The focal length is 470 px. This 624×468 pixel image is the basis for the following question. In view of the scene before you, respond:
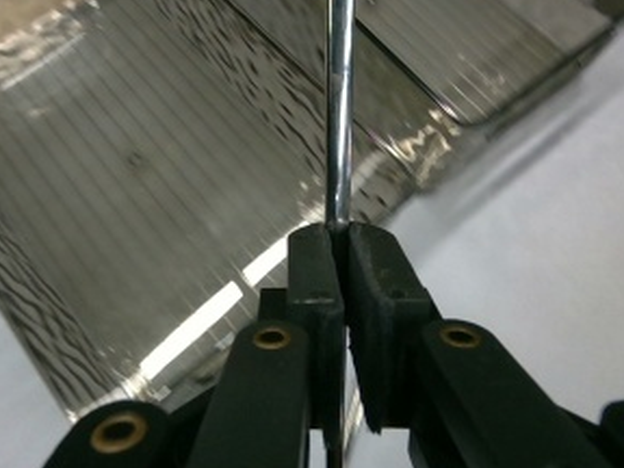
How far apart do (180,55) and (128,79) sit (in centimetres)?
3.6

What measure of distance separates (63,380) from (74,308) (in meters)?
0.082

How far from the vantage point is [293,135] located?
26.0cm

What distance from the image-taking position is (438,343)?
0.213 feet

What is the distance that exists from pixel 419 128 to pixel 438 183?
52 mm

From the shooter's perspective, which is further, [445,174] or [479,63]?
[479,63]

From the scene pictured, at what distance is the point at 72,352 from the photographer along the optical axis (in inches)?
7.68

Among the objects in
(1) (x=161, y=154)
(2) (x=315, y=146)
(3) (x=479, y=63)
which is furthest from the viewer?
(3) (x=479, y=63)

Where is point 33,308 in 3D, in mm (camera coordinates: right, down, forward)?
(-116, 31, 192)

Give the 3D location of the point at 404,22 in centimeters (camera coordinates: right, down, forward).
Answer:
(6.1, -14.1, 31.4)

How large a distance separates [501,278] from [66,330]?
0.221 metres

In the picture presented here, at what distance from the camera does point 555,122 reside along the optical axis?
0.294 metres

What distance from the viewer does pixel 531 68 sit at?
305 mm

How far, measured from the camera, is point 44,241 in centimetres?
25.1

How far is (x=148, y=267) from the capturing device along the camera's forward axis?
250 millimetres

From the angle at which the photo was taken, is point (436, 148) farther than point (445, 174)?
No

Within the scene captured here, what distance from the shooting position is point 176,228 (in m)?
0.257
